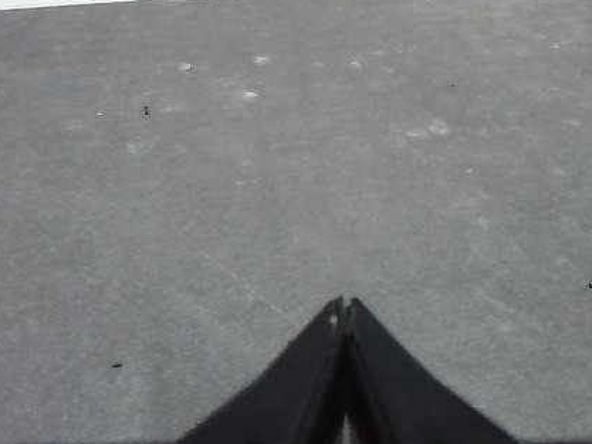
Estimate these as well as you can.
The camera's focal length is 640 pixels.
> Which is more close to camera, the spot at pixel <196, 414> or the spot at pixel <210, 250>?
the spot at pixel <196, 414>
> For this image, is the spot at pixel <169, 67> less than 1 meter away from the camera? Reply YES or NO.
YES
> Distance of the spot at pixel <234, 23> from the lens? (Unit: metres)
0.630 meters
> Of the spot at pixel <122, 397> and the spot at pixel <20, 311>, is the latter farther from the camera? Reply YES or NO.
YES
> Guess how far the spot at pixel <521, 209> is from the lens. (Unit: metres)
0.356 meters
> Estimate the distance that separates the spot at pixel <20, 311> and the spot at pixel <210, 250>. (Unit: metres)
0.091 meters
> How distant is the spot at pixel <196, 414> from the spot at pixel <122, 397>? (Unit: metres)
0.032 meters
